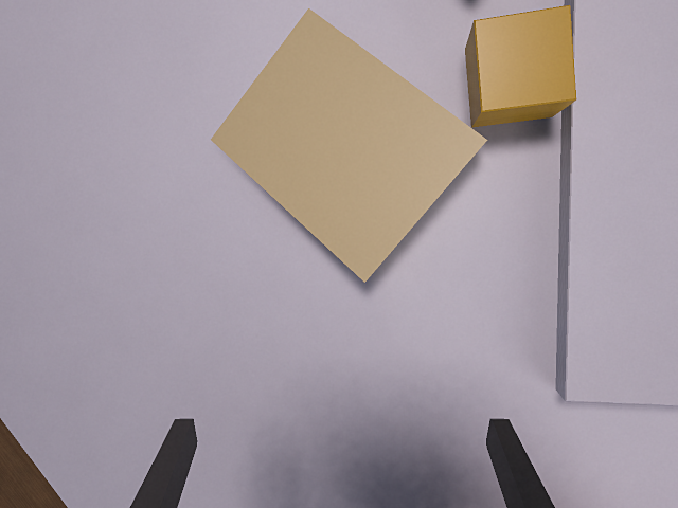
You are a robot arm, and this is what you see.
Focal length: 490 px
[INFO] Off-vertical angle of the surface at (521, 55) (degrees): 90
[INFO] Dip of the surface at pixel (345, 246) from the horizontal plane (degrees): 13
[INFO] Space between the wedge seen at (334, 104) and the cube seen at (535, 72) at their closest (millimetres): 4
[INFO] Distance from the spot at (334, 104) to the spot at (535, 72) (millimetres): 87
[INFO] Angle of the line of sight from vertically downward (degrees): 10
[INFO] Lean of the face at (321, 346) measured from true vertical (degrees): 90
